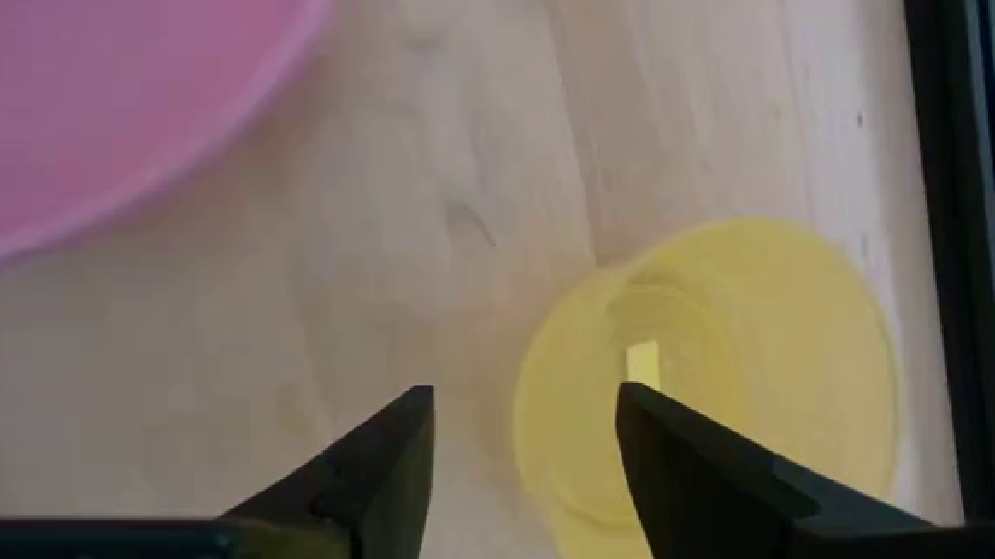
Where is the yellow bowl @ 747,300 left-right relative to the gripper fingers, and how far?
A. left: 8.1 centimetres
B. right: 8.1 centimetres
Answer: B. right: 8.1 centimetres
Forward gap along the gripper's pointing direction between gripper tips and the pink bowl @ 86,93?
A. 2.2 centimetres
B. 3.4 centimetres
Answer: B. 3.4 centimetres
To line the hand up with the pink bowl @ 86,93, how far left or right, and how far up or down?
A. right: 9.5 centimetres; down: 5.8 centimetres
B. right: 9.5 centimetres; up: 5.8 centimetres
C. left: 9.5 centimetres; down: 5.8 centimetres
D. left: 9.5 centimetres; up: 5.8 centimetres
Answer: D. left: 9.5 centimetres; up: 5.8 centimetres
Measured only along the gripper's pointing direction, how far away from the fingertips is the yellow bowl @ 747,300?
A. 4.3 centimetres
B. 7.6 centimetres
C. 2.5 centimetres
D. 1.4 centimetres
Answer: B. 7.6 centimetres
